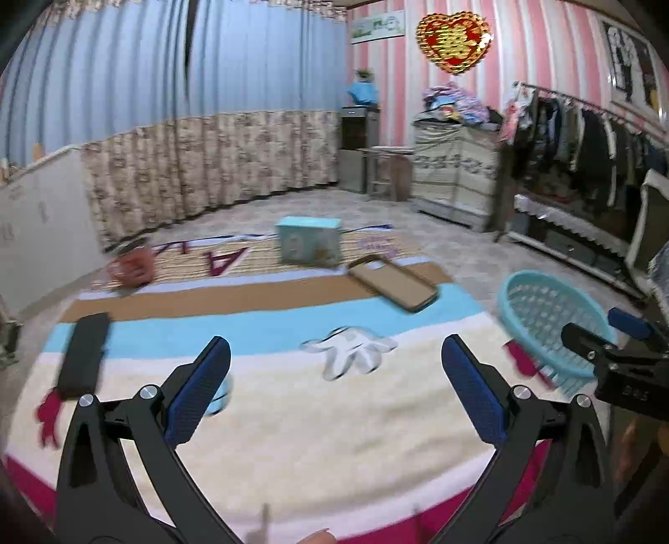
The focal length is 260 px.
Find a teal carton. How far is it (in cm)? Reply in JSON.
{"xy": [309, 245], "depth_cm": 43.9}
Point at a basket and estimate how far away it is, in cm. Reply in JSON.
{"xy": [542, 313], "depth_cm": 38.7}
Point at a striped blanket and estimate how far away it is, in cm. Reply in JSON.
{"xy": [292, 422], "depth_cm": 19.4}
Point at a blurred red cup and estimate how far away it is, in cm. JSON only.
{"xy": [131, 265], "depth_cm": 34.2}
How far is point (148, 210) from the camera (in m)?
1.816
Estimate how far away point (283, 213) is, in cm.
223.8
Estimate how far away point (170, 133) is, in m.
1.665
